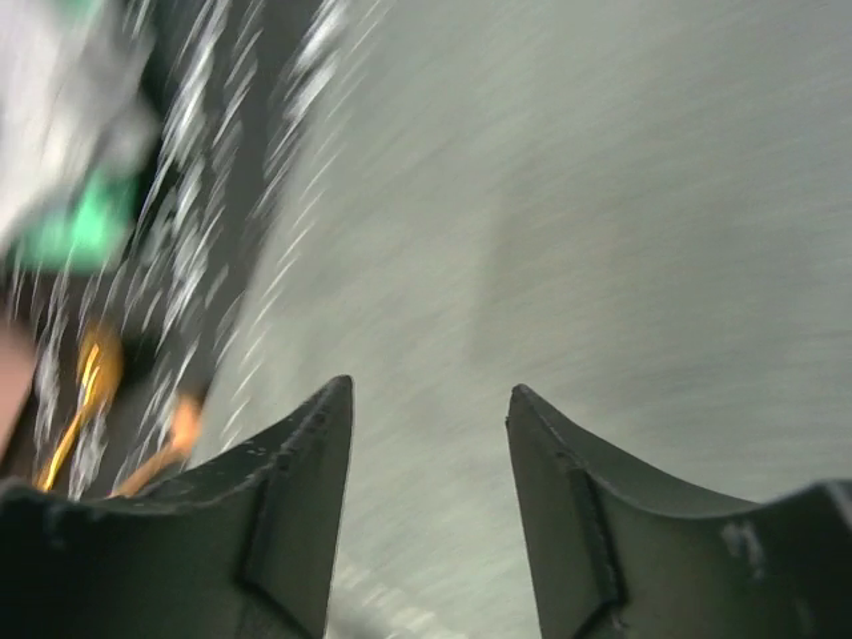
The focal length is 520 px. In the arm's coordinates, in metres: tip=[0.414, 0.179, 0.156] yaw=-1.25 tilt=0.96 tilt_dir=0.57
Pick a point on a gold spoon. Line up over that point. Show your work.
Gold spoon: at (99, 365)
Where the gripper would land: (515, 372)
Offset right in the picture ~ -0.293 m
Offset up in the picture ~ 0.003 m
Picture right, in the arm's axes = (cos(yaw), sin(yaw)) = (cos(-1.25), sin(-1.25)) = (0.315, -0.949)
Picture up, in the arm's axes = (-sin(yaw), cos(yaw)) = (0.949, 0.315)
Move = offset right * picture right + offset up * picture up = -0.293 * (0.315, -0.949) + 0.003 * (0.949, 0.315) = (-0.089, 0.279) m
Goal = tip + move = (0.414, 0.179) + (-0.089, 0.279) = (0.325, 0.458) m
Length of the move = sqrt((-0.089)**2 + 0.279**2) = 0.293 m
Lined up before moving (within 0.02 m)? 0.293 >= 0.02, so no
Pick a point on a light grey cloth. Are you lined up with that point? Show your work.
Light grey cloth: at (583, 200)
Where the gripper would land: (515, 372)
Offset right in the picture ~ 0.037 m
Offset up in the picture ~ 0.089 m
Picture right, in the arm's axes = (cos(yaw), sin(yaw)) = (cos(-1.25), sin(-1.25)) = (0.315, -0.949)
Picture up, in the arm's axes = (-sin(yaw), cos(yaw)) = (0.949, 0.315)
Move = offset right * picture right + offset up * picture up = 0.037 * (0.315, -0.949) + 0.089 * (0.949, 0.315) = (0.096, -0.007) m
Goal = tip + move = (0.414, 0.179) + (0.096, -0.007) = (0.510, 0.172) m
Length of the move = sqrt(0.096**2 + (-0.007)**2) = 0.096 m
Lined up (within 0.02 m)? 0.096 >= 0.02, so no
